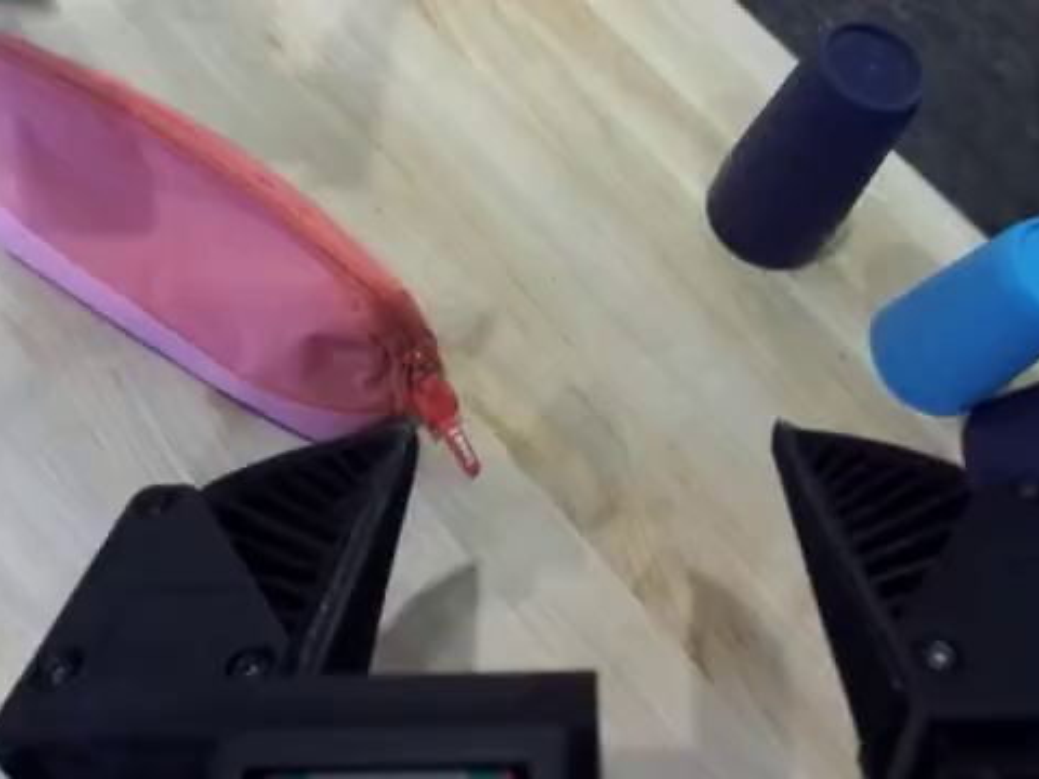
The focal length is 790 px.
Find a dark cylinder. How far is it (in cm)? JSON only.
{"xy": [808, 152], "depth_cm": 37.4}
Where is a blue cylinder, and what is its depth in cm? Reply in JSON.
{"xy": [972, 325], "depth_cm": 37.9}
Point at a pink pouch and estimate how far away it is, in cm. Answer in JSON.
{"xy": [135, 208], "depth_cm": 31.5}
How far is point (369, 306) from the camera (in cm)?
31.1
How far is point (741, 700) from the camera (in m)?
0.36
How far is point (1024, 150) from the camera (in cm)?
176.2
